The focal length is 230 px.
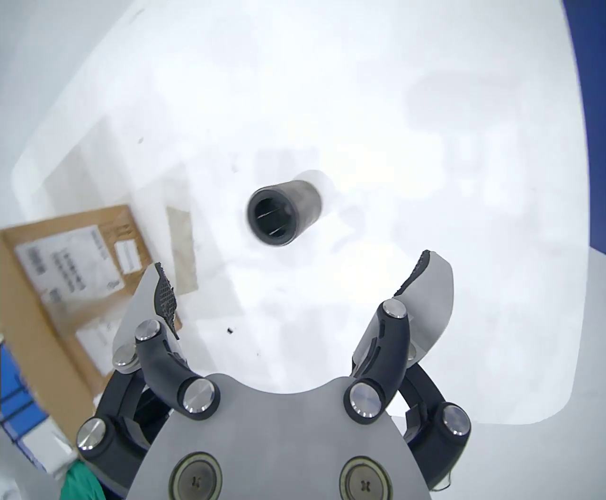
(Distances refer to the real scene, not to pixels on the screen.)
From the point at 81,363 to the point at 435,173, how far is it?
0.45 m

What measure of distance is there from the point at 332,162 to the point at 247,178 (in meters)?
0.10

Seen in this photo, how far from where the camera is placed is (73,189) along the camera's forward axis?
1.370 feet

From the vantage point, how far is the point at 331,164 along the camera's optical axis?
223 millimetres

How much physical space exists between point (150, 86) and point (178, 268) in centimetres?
25.2

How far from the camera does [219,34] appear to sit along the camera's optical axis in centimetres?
22.2

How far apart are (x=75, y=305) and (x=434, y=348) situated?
1.413ft

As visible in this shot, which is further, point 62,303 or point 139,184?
point 139,184

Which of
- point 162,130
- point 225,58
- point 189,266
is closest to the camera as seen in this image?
point 225,58

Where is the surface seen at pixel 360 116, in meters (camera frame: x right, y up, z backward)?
(0.063, 0.114, -0.199)

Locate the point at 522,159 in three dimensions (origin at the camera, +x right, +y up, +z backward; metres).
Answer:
(0.183, 0.066, -0.161)

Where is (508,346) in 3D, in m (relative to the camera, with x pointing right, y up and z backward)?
(0.219, -0.102, -0.207)

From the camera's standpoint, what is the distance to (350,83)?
19.3cm

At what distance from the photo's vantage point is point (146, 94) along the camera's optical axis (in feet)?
0.93

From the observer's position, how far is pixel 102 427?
6.1 cm

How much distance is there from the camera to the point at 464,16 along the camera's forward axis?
0.480ft

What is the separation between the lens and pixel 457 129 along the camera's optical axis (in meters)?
0.17

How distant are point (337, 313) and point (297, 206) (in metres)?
0.16

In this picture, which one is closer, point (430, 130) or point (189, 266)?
point (430, 130)

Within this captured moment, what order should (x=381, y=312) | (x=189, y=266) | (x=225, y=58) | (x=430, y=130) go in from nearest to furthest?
(x=381, y=312) < (x=430, y=130) < (x=225, y=58) < (x=189, y=266)

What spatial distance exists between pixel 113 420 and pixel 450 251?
0.817 ft

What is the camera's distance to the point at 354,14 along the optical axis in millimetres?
174

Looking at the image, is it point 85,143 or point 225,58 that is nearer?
point 225,58
